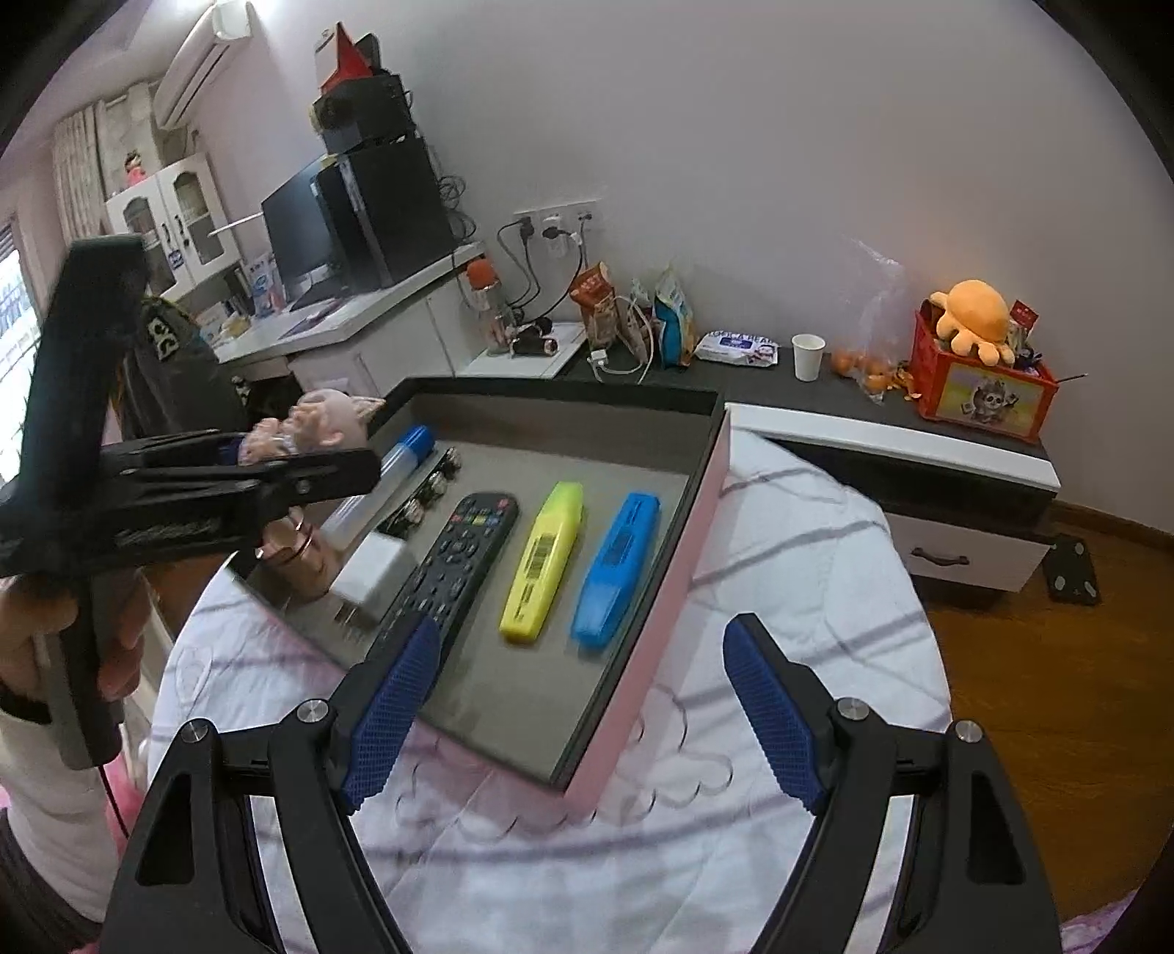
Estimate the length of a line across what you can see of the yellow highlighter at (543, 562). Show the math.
Physical size: about 2.6 cm
Edges: (521, 554), (564, 571)
Size in pixels = sqrt((564 - 521)^2 + (571 - 554)^2) = 46 px
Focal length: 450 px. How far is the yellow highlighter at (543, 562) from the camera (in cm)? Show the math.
Depth = focal length * physical size / size in pixels = 450 * 2.6 / 46 = 25.4 cm
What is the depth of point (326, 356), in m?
0.873
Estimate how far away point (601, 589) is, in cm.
22.5
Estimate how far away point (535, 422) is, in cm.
33.8
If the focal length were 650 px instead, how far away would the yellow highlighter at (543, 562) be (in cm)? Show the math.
Depth = focal length * physical size / size in pixels = 650 * 2.6 / 46 = 36.7 cm
